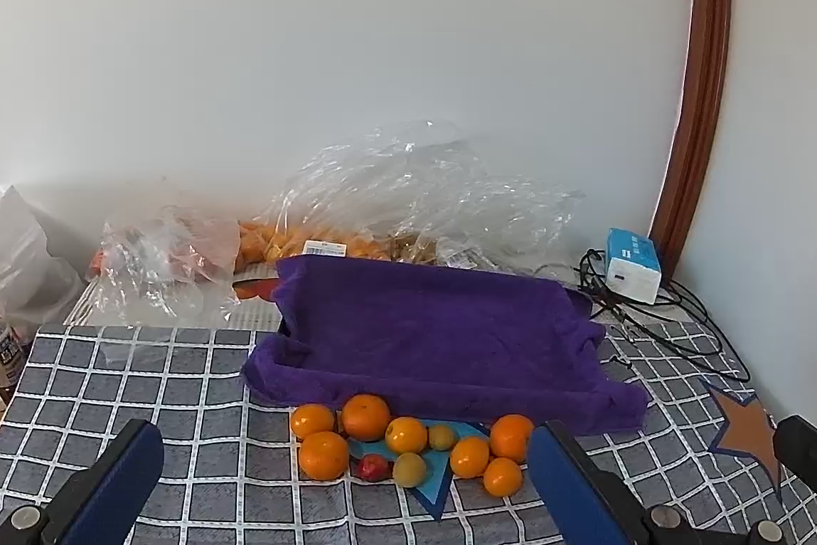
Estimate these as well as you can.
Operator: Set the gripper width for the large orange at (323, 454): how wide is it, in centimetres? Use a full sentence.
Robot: The real-world width of the large orange at (323, 454) is close to 4 centimetres.
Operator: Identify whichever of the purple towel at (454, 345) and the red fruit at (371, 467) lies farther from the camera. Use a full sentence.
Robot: Comparing the purple towel at (454, 345) with the red fruit at (371, 467), the object at greater depth is the purple towel.
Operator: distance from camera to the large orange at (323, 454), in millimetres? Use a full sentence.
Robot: The large orange at (323, 454) is at a depth of 313 millimetres.
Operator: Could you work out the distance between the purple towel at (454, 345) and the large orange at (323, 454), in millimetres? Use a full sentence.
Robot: Taking depth into account, the purple towel at (454, 345) and the large orange at (323, 454) are 206 millimetres apart.
